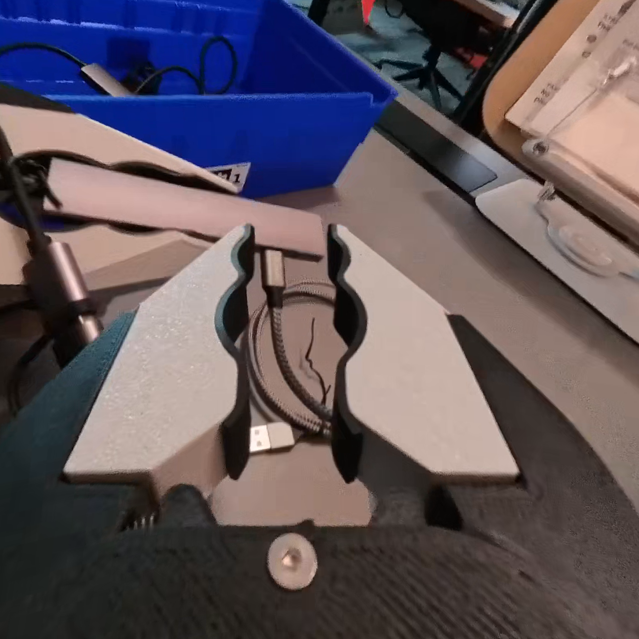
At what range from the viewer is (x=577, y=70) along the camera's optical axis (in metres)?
0.35

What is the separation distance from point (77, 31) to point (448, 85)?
2.74m

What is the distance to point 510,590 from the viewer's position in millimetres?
54

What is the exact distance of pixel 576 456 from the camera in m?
0.07

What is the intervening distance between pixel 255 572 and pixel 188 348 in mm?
43

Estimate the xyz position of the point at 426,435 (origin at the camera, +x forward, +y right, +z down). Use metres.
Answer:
(0.073, 0.017, 0.018)

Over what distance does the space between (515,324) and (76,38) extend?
1.481 ft

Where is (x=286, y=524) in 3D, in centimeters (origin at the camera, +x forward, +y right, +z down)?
(21.8, -1.8, 9.5)

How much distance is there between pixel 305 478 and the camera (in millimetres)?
234

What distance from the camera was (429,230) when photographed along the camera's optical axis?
41.7cm

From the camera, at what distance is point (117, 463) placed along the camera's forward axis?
0.214 feet

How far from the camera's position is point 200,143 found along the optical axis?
0.26 metres

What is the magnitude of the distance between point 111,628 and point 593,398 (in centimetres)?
38.5

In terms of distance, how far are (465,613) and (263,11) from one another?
1.669 feet

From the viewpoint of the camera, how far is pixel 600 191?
1.118 ft

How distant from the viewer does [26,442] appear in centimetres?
6.7

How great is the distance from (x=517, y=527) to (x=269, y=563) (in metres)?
0.03

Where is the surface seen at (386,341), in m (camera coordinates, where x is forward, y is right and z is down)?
(0.088, 0.013, 0.003)
